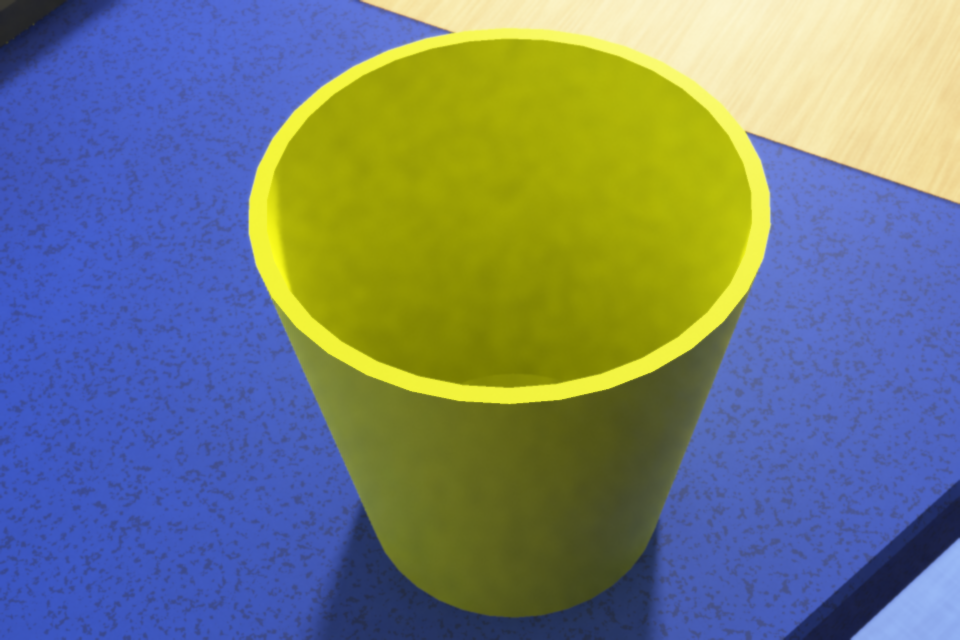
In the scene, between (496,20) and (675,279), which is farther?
(496,20)

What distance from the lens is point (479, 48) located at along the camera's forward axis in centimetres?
29.6

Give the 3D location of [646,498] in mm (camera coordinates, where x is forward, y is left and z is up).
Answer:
(291, -31, -33)

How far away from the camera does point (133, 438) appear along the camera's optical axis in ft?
1.139

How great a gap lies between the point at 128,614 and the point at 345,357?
0.102m

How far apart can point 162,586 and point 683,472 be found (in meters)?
0.111

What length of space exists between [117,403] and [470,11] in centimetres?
15.4

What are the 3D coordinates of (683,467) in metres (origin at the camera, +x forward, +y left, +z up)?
(0.338, -0.043, -0.031)

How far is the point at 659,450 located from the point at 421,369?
0.261 ft

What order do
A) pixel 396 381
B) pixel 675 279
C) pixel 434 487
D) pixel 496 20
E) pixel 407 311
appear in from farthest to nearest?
pixel 496 20 > pixel 407 311 > pixel 675 279 > pixel 434 487 > pixel 396 381

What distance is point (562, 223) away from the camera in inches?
12.64

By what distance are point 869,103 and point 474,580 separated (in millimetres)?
181

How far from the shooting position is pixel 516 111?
1.002ft

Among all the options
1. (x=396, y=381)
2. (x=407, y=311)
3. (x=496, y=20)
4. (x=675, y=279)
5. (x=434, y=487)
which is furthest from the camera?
(x=496, y=20)

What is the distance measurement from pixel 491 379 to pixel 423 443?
94mm

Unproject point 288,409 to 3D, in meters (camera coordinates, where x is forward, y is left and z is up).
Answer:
(0.351, 0.042, -0.020)

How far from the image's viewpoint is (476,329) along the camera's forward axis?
34.1 cm

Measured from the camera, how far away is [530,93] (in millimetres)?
302

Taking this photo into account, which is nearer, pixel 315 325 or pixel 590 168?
pixel 315 325

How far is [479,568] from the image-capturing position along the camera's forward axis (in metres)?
0.296

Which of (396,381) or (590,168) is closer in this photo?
(396,381)

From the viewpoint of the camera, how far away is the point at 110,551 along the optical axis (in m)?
0.329

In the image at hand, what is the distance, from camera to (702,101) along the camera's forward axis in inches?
11.12
